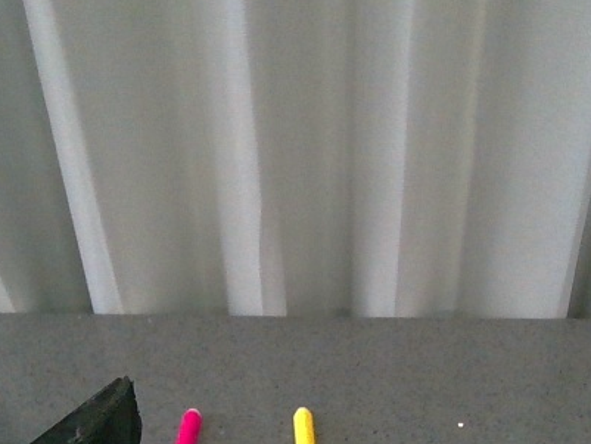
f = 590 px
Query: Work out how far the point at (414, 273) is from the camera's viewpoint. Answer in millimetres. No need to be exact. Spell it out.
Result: six hundred twenty-six millimetres
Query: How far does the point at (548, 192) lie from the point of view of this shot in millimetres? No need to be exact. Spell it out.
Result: five hundred seventy-seven millimetres
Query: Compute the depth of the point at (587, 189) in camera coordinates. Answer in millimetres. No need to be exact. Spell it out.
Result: five hundred fifty-eight millimetres
